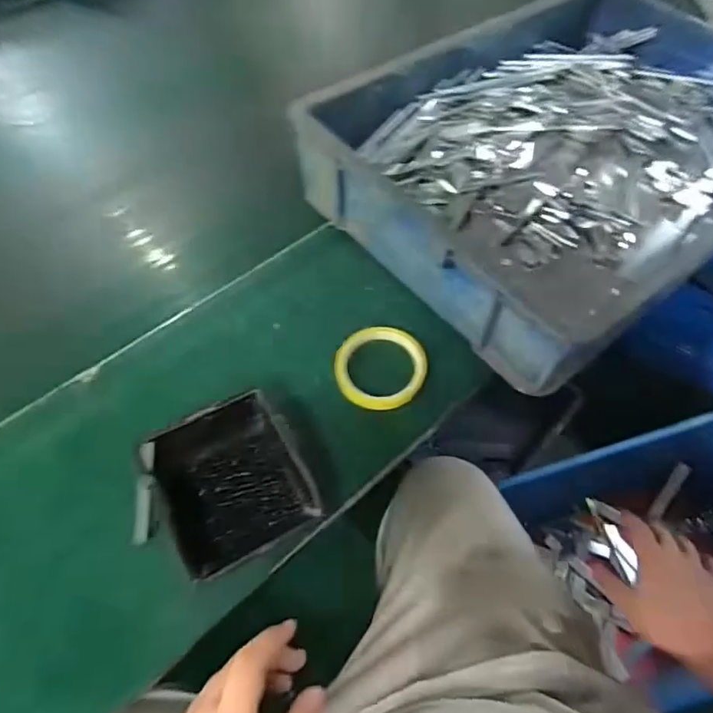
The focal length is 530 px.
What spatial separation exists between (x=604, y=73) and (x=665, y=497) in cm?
94.4

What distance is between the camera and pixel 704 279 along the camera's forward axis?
1.30 m

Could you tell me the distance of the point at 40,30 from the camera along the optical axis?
1063 millimetres

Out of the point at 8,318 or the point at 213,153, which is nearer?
the point at 8,318

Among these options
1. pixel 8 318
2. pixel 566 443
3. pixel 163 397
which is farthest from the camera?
pixel 566 443

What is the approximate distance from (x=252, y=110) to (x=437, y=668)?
129.6 centimetres

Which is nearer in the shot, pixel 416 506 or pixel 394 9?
pixel 416 506

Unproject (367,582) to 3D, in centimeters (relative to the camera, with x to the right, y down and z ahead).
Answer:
(1.6, 31.1, 72.1)

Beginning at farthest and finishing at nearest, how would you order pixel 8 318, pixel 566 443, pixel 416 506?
pixel 566 443, pixel 416 506, pixel 8 318

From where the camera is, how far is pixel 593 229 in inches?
24.17

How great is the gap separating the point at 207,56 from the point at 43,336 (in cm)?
89.1

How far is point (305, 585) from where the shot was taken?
690 millimetres

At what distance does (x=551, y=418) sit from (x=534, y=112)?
0.74 meters

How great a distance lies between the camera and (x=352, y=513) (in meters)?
0.75

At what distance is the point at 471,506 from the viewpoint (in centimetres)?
70.6

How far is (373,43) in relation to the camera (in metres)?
1.66

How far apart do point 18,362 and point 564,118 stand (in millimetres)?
741

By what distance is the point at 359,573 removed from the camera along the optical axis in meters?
0.72

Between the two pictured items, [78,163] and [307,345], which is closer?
[307,345]

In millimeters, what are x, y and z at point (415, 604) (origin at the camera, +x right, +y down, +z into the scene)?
(65, 271, 571)

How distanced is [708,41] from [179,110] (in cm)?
106.4

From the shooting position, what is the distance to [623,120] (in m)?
0.65

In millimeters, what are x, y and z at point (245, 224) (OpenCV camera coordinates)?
(-289, -344, 1422)
